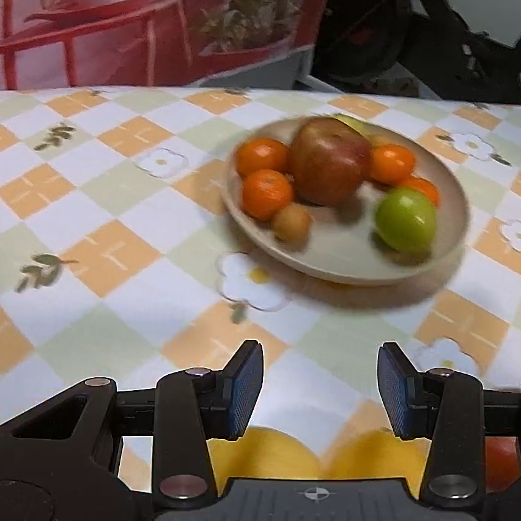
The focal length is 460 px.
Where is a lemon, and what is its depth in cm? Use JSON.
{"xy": [264, 452], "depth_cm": 17.5}
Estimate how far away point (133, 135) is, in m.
0.395
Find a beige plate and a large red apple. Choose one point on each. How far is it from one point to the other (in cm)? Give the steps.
Beige plate: pixel (342, 251), depth ≈ 32.9 cm
Large red apple: pixel (328, 155), depth ≈ 31.7 cm
Offset in the image plane ≈ 6.9 cm
Depth offset = 32.9 - 31.7 = 1.2 cm
Distance = √(offset in the image plane² + depth offset²) = √(6.9² + 1.2²) = 7.0 cm
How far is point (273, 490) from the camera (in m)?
0.060
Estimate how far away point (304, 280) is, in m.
0.310
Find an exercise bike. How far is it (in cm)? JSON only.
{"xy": [373, 27], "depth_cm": 128.7}
